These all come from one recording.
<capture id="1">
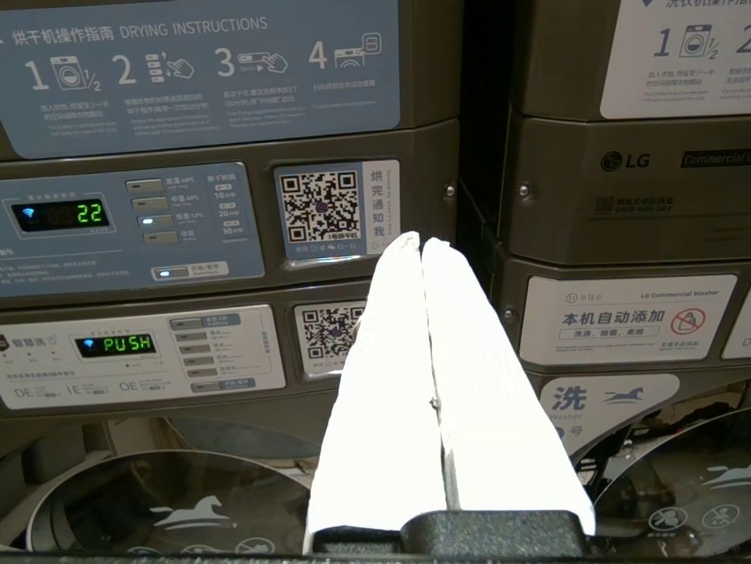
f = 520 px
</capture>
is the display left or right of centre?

left

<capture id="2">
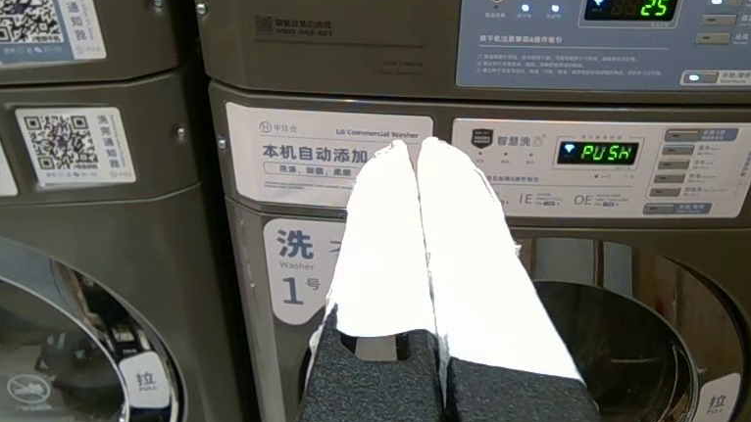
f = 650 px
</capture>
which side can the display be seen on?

right

